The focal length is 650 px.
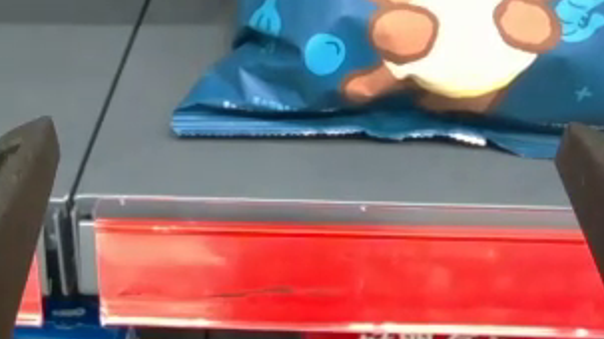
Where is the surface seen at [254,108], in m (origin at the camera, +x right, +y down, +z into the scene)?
(-0.018, -0.022, 0.243)

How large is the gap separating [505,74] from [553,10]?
0.025 m

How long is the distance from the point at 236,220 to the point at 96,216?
0.160 feet

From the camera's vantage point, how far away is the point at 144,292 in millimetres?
231

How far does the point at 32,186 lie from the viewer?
0.110m

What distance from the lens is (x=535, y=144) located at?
0.247m

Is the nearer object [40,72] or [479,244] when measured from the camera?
[479,244]

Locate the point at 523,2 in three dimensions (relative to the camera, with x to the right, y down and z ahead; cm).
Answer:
(7.1, -5.4, 21.6)

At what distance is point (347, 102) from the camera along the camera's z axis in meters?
0.235

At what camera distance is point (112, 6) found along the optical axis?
0.336 meters

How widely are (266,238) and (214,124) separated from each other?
0.164ft

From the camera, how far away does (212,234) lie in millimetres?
223

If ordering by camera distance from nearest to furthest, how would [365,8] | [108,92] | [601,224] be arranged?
1. [601,224]
2. [365,8]
3. [108,92]

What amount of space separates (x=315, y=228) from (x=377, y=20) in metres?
0.072

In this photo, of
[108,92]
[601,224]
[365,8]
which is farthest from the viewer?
[108,92]

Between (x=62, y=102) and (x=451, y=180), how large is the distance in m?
0.160

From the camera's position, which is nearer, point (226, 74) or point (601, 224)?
point (601, 224)

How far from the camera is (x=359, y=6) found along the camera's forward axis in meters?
0.217

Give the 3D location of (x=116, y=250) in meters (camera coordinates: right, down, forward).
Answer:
(-0.064, 0.028, 0.226)

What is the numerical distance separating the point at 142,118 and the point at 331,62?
0.279ft

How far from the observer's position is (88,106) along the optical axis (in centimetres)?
26.9

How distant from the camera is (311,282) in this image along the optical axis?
0.229 metres
